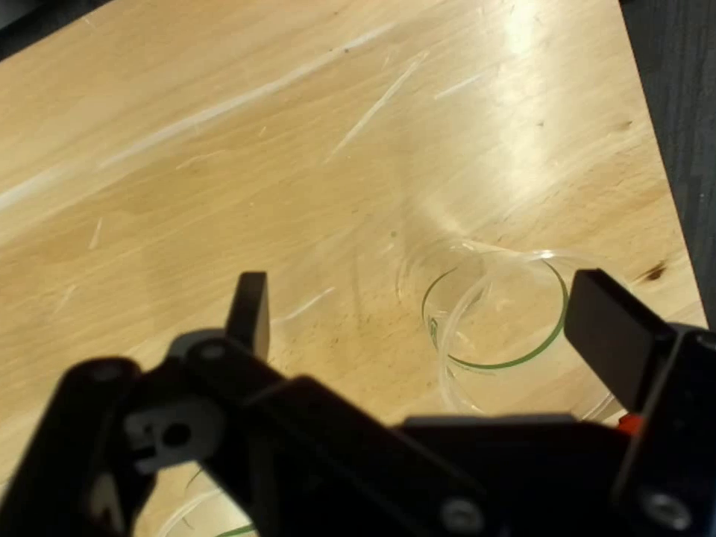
The depth of the spot at (140,301) is 31 centimeters.
The spot at (140,301) lies at a distance from the spot at (501,263) of about 22 centimeters.
The distance between the lens and the spot at (289,432) is 8 centimeters.
In this image, the depth of the spot at (491,382) is roughly 36 centimeters.
The spot at (491,382) and the spot at (36,102) sit about 31 centimeters from each other.
Checking the spot at (36,102) against the spot at (491,131), the one with less depth is the spot at (36,102).
From the lens, the spot at (419,318) is about 34 centimeters away.
